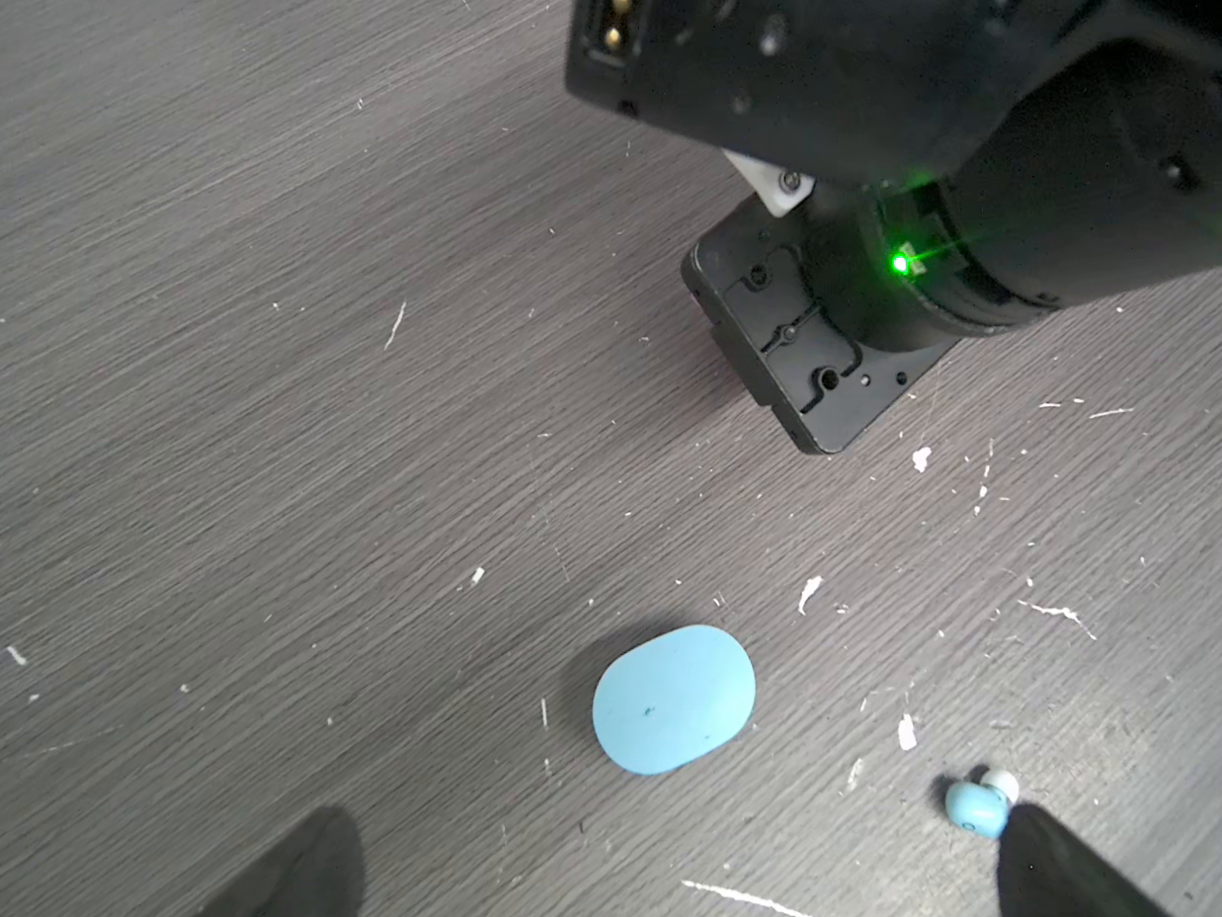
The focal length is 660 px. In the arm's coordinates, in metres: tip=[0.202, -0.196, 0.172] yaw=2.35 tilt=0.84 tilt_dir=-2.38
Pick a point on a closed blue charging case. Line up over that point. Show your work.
Closed blue charging case: pixel (673, 697)
Going straight down, the gripper lands at: (658, 787)
Error right in the image: about 0.005 m
Error up in the image: about 0.028 m
Image right, in the arm's axes = (cos(yaw), sin(yaw)) = (cos(2.35), sin(2.35)) = (-0.703, 0.711)
Image up, in the arm's axes = (-sin(yaw), cos(yaw)) = (-0.711, -0.703)
Move = error right * image right + error up * image up = 0.005 * (-0.703, 0.711) + 0.028 * (-0.711, -0.703) = (-0.023, -0.016) m
Target = tip + move = (0.202, -0.196) + (-0.023, -0.016) = (0.179, -0.212) m
Distance to move = sqrt((-0.023)^2 + (-0.016)^2) = 0.028 m
Lined up before the move (within 0.02 m)? 0.028 >= 0.02, so no
